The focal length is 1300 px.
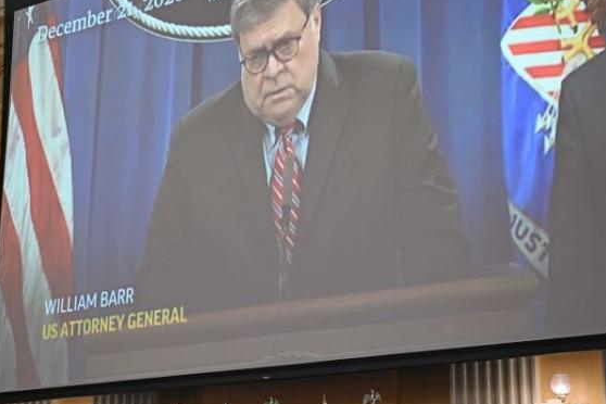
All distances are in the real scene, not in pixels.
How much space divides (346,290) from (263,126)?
134 cm

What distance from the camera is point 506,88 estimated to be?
758cm

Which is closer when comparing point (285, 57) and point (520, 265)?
point (520, 265)

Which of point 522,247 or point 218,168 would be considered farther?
point 218,168

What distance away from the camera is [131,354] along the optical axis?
8.57m

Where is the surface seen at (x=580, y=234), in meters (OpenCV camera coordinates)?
(1.49, 0.17, 7.08)

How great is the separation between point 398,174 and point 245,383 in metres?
1.86

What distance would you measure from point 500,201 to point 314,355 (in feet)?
4.71

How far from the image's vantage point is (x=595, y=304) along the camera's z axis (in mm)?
6920

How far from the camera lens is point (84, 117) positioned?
9358mm

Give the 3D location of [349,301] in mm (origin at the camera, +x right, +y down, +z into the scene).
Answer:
(273, 589, 7710)

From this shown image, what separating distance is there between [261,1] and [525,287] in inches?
110

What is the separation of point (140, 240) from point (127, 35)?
5.21 ft

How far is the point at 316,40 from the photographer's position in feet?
27.6

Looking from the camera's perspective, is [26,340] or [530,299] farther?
[26,340]

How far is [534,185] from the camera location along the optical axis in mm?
7319

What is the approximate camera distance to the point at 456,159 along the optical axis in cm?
765

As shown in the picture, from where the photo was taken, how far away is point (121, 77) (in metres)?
9.29

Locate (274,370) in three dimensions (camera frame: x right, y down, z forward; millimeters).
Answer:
(-175, 1028, 7889)

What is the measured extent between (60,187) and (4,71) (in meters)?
1.19

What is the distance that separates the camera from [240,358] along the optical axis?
318 inches
